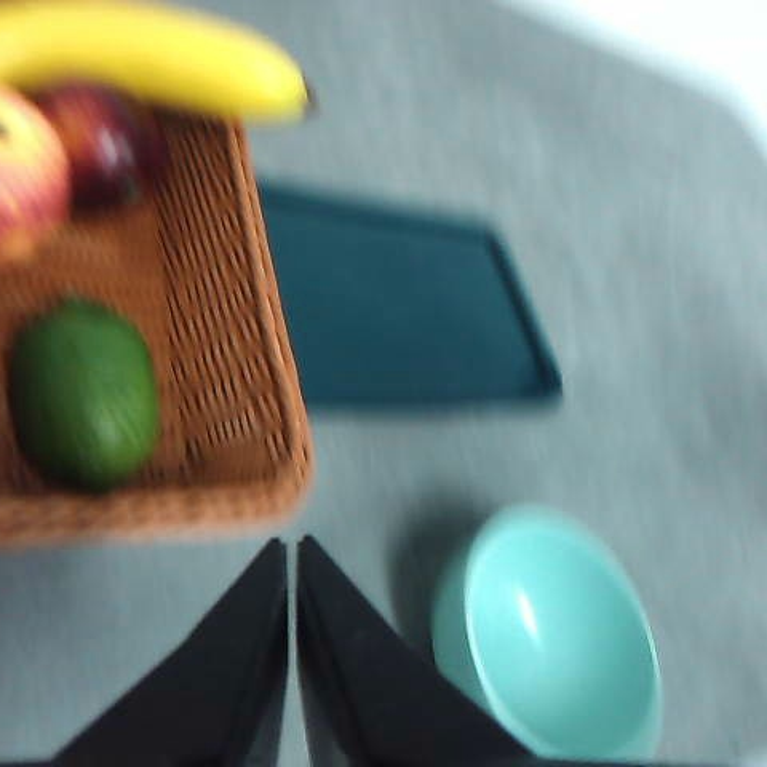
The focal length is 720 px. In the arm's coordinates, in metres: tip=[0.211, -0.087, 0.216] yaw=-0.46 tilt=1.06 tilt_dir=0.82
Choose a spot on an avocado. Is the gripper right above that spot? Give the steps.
Avocado: pixel (85, 393)
Where the gripper would land: (48, 754)
Gap right in the image ≈ -0.021 m, ignoring height (the point only appears right of the landing spot because of the viewpoint)
Gap up in the image ≈ 0.110 m
Image right, in the arm's axes = (cos(yaw), sin(yaw)) = (cos(-0.46), sin(-0.46)) = (0.896, -0.444)
Image up, in the arm's axes = (-sin(yaw), cos(yaw)) = (0.444, 0.896)
Move = gap right × image right + gap up × image up = -0.021 × (0.896, -0.444) + 0.110 × (0.444, 0.896) = (0.030, 0.108) m
Target = tip + move = (0.211, -0.087) + (0.030, 0.108) = (0.241, 0.021) m
Length of the move = √(0.030² + 0.108²) = 0.112 m
Lined up (within 0.02 m)? 0.112 ≥ 0.02, so no
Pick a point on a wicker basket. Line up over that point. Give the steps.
Wicker basket: pixel (235, 288)
Where the gripper would land: (48, 754)
Gap right in the image ≈ 0.038 m
Gap up in the image ≈ 0.195 m
Image right, in the arm's axes = (cos(yaw), sin(yaw)) = (cos(-0.46), sin(-0.46)) = (0.896, -0.444)
Image up, in the arm's axes = (-sin(yaw), cos(yaw)) = (0.444, 0.896)
Move = gap right × image right + gap up × image up = 0.038 × (0.896, -0.444) + 0.195 × (0.444, 0.896) = (0.121, 0.158) m
Target = tip + move = (0.211, -0.087) + (0.121, 0.158) = (0.332, 0.071) m
Length of the move = √(0.121² + 0.158²) = 0.199 m
Already lined up (within 0.02 m)? 0.199 ≥ 0.02, so no
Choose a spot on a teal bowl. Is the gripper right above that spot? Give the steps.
Teal bowl: pixel (548, 628)
Where the gripper would land: (48, 754)
Gap right in the image ≈ 0.254 m
Gap up in the image ≈ 0.078 m
Image right, in the arm's axes = (cos(yaw), sin(yaw)) = (cos(-0.46), sin(-0.46)) = (0.896, -0.444)
Image up, in the arm's axes = (-sin(yaw), cos(yaw)) = (0.444, 0.896)
Move = gap right × image right + gap up × image up = 0.254 × (0.896, -0.444) + 0.078 × (0.444, 0.896) = (0.262, -0.043) m
Target = tip + move = (0.211, -0.087) + (0.262, -0.043) = (0.473, -0.130) m
Length of the move = √(0.262² + (-0.043)²) = 0.266 m
Lined up (within 0.02 m)? 0.266 ≥ 0.02, so no
